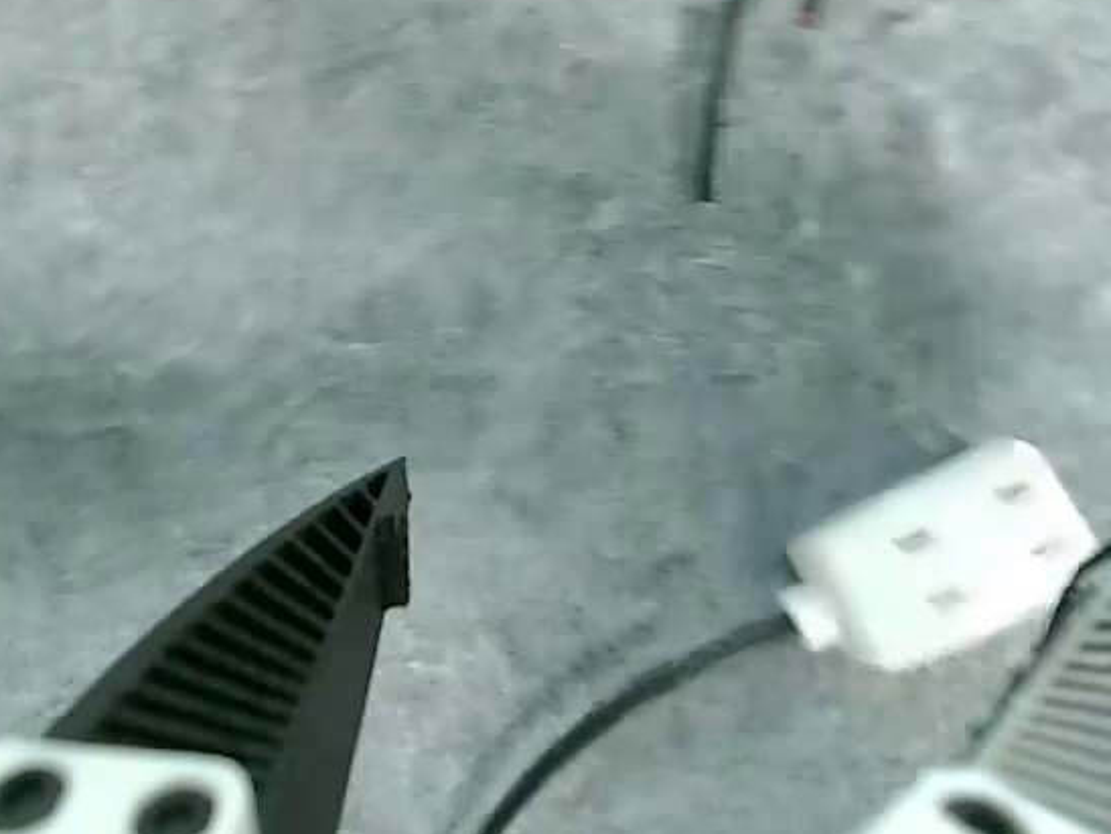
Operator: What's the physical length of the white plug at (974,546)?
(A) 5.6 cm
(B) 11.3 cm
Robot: (A)
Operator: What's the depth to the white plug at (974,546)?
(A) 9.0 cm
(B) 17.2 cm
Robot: (B)
